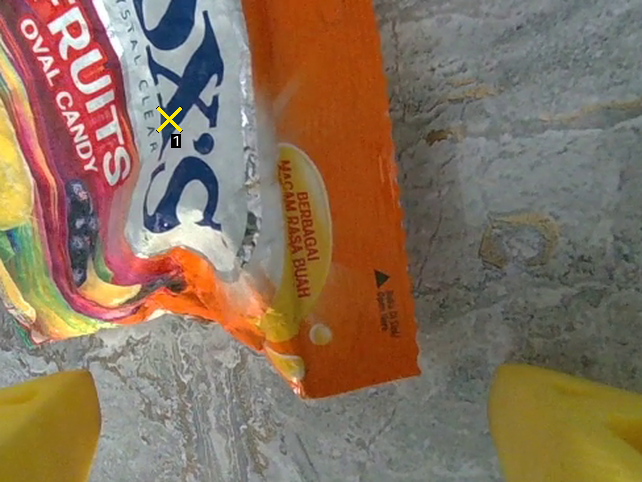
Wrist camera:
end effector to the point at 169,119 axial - 0.9 inches
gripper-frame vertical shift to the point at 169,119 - up by 1.8 inches
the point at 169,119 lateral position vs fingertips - left by 0.9 inches
